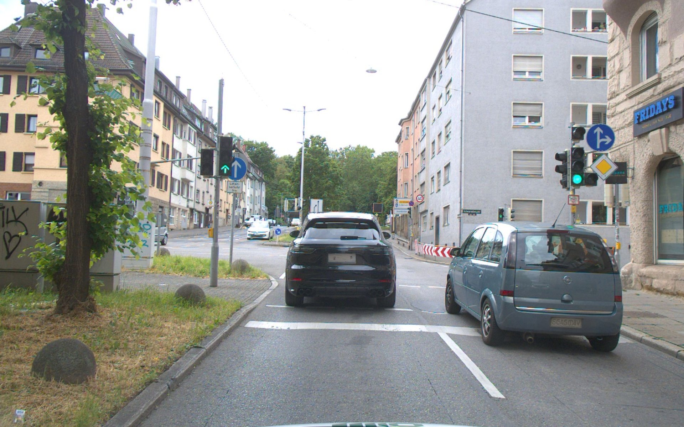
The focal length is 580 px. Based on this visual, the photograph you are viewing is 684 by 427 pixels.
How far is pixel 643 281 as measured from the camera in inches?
517

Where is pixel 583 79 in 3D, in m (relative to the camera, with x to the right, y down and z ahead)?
(13.70, -7.25, 33.50)

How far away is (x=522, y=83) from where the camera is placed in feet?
110

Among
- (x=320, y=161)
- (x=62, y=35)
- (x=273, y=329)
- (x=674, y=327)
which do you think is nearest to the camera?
(x=62, y=35)

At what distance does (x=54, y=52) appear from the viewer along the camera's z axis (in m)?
6.99

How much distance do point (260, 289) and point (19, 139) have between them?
42589mm

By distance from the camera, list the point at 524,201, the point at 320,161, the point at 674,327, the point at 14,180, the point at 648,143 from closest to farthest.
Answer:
the point at 674,327, the point at 648,143, the point at 524,201, the point at 14,180, the point at 320,161

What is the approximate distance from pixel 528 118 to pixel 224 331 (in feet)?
108

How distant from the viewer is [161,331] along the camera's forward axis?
672cm

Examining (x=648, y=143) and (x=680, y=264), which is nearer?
(x=680, y=264)

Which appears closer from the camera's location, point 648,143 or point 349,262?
point 349,262

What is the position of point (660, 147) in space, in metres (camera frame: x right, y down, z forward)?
(6.83, -1.31, 12.57)

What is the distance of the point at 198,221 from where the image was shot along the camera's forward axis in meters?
71.3

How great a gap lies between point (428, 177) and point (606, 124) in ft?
115

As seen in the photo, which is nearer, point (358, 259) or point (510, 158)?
point (358, 259)

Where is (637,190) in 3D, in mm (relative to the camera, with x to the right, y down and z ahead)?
(6874, -449, 13640)

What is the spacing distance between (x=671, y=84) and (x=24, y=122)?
47.8m

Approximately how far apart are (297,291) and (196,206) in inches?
2499

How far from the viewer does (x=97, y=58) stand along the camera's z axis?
6.94 metres

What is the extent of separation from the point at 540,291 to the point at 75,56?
236 inches

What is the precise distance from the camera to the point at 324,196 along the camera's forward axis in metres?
66.5

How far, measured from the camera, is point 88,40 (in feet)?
22.2

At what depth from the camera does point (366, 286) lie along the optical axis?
9.33 metres
